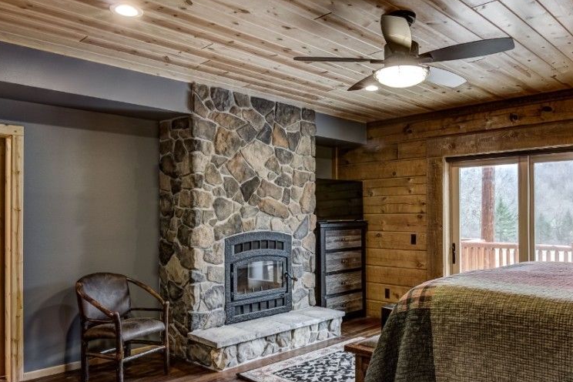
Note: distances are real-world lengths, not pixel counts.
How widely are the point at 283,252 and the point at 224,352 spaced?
4.25 ft

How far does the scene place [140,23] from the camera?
3094mm

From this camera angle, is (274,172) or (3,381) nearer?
(3,381)

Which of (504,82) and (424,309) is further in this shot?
(504,82)

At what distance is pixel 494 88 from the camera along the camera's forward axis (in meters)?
4.34

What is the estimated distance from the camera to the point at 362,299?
602 centimetres

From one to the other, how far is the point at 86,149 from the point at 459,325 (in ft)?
11.7

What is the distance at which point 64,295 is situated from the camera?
14.3 ft

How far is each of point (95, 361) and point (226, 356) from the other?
119 cm

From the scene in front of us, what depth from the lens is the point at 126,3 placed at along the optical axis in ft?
9.19

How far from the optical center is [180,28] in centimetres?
315

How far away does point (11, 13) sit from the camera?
3008 mm

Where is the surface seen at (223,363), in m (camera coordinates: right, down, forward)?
(-0.51, 1.46, 4.12)

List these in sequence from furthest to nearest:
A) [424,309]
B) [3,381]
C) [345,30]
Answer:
1. [3,381]
2. [345,30]
3. [424,309]

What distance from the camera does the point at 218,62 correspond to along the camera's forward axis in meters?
3.83

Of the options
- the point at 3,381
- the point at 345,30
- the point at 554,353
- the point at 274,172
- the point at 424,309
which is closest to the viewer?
the point at 554,353

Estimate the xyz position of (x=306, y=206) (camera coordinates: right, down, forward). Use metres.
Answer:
(0.24, 0.17, 5.35)

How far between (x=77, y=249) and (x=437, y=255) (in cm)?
358

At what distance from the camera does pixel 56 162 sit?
435cm

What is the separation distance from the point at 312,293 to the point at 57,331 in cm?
245

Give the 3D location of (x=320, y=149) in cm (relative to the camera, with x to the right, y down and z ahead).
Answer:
(48, -55, 651)

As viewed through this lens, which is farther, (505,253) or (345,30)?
(505,253)

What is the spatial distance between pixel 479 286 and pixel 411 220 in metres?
3.31
